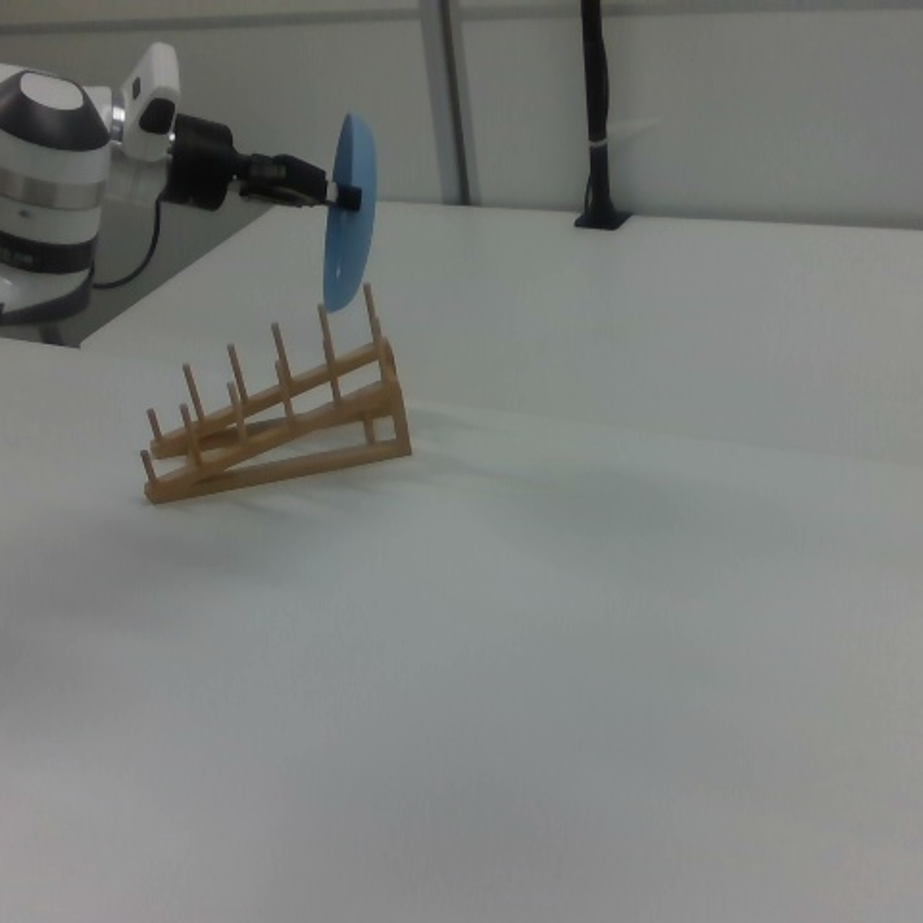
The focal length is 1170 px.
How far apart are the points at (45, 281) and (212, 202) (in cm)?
17.9
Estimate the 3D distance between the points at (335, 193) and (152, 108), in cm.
18.9
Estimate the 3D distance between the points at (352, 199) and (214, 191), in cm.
13.2
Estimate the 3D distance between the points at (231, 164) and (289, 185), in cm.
5.2
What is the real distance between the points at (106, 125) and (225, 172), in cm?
10.4
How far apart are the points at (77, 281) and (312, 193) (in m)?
0.22
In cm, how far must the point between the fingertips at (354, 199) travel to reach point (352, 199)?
1.7
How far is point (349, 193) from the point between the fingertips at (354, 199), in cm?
1.8
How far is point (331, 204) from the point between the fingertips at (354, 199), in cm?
2.7
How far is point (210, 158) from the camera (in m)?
0.98
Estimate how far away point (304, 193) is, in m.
1.01
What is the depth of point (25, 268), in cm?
88.0
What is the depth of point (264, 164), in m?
1.00
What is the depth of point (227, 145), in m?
0.99
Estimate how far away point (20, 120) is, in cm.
84.0
